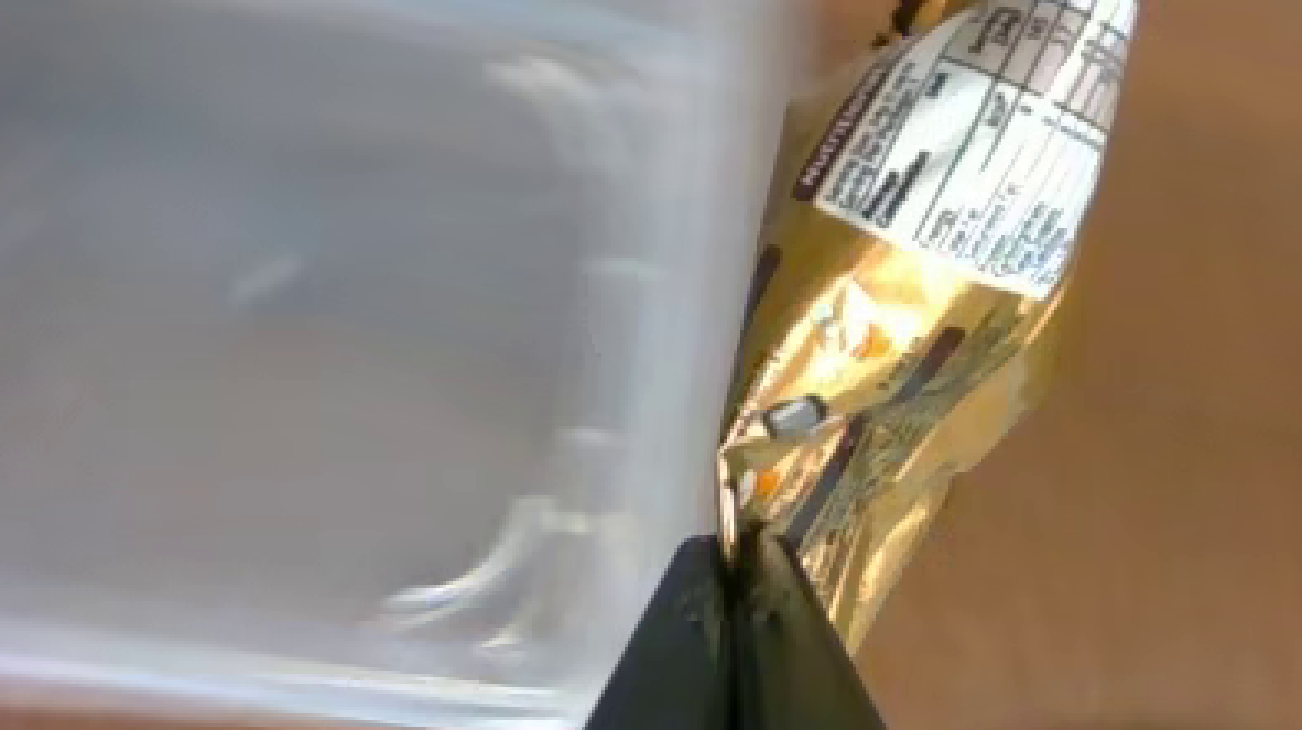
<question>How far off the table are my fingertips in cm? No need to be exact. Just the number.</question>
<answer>18</answer>
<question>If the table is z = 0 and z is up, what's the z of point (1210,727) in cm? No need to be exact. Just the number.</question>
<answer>0</answer>
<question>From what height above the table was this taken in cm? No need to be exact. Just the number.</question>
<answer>28</answer>
